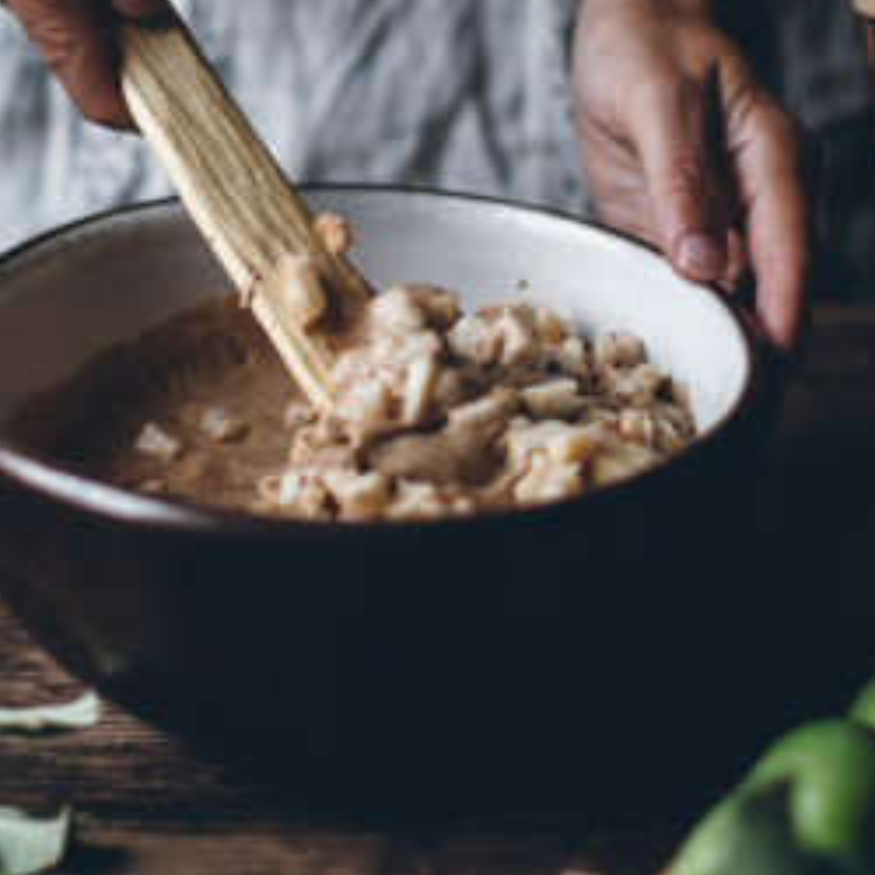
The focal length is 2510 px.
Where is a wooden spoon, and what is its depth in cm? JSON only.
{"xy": [239, 201], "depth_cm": 89.1}
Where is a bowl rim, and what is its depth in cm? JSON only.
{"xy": [278, 523], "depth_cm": 71.9}
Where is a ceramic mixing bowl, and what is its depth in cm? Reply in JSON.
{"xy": [344, 586], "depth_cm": 72.1}
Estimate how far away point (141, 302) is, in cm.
93.6
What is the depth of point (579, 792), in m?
0.817
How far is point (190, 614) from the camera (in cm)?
73.9
